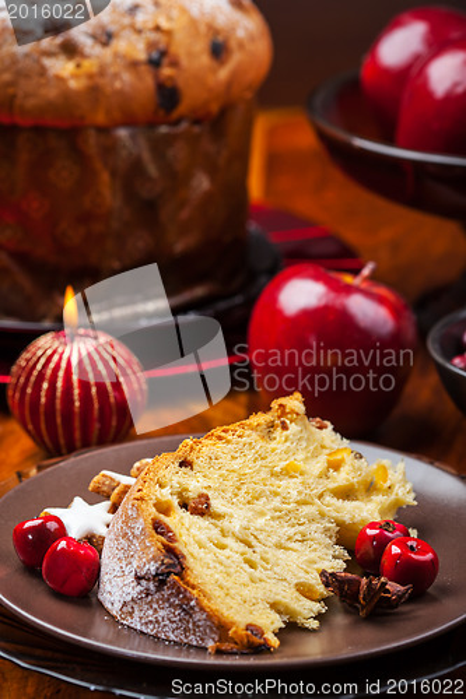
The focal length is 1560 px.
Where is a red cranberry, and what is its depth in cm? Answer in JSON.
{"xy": [70, 566], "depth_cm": 57.4}
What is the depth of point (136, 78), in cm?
77.1
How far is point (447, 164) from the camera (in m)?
0.79
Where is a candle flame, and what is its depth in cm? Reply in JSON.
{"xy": [70, 309], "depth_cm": 72.7}
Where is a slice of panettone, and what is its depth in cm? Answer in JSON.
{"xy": [242, 530], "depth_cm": 59.1}
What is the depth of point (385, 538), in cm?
59.8
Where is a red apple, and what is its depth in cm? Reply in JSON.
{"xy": [332, 344], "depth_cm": 74.5}
